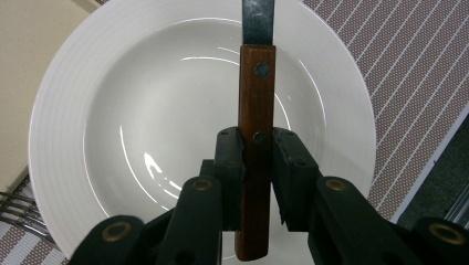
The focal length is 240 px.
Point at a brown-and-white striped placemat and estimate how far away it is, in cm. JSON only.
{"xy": [404, 36], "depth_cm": 18.8}
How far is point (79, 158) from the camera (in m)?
0.150
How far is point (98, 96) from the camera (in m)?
0.156
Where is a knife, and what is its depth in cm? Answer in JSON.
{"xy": [258, 49], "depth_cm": 8.1}
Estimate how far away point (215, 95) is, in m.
0.175
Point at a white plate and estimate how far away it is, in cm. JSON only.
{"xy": [135, 105], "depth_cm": 17.2}
